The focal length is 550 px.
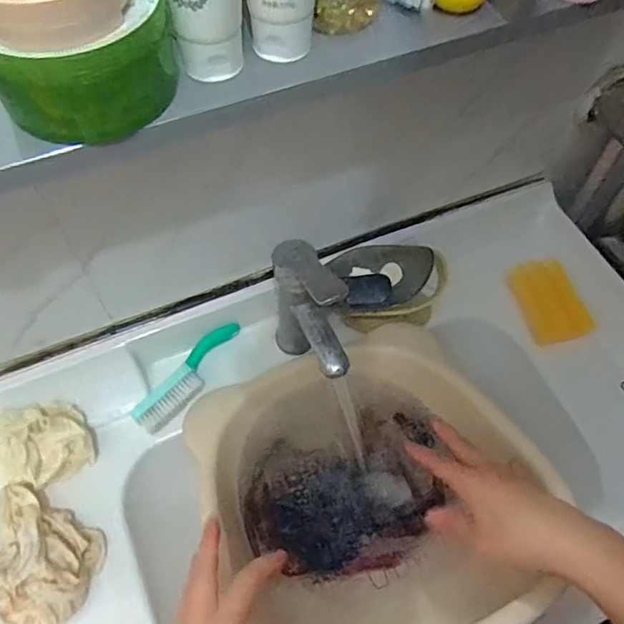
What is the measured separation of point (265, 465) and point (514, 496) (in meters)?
0.28

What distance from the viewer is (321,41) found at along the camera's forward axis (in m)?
0.35

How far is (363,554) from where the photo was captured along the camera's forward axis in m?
0.57

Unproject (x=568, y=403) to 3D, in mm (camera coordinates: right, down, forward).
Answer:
(300, 108, 642)

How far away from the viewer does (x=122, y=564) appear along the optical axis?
0.58 metres

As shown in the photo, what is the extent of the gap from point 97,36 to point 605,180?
28.16 inches

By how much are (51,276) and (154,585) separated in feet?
1.05

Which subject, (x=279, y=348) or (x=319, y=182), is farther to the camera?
(x=279, y=348)

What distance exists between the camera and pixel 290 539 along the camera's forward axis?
568 millimetres

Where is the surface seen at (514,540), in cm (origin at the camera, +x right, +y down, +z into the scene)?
(14.9, 16.9, 40.5)

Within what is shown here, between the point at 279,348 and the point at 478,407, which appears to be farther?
the point at 279,348

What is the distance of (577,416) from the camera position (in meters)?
0.64

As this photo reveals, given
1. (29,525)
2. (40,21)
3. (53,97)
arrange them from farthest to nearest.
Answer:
(29,525) > (53,97) > (40,21)

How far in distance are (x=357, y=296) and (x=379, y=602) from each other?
0.33 meters

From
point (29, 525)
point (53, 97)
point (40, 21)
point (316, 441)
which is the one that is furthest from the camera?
point (316, 441)

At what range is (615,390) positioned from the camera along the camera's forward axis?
64.4cm

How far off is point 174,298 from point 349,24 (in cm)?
37.4

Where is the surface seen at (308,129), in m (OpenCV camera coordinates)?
(-0.003, -0.179, 0.540)

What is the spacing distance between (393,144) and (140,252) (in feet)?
0.96

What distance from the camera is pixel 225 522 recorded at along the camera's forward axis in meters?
0.54

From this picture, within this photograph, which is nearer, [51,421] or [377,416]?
[51,421]

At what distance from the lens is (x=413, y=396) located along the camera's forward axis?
2.087 feet

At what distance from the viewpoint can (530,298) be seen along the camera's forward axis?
690 mm
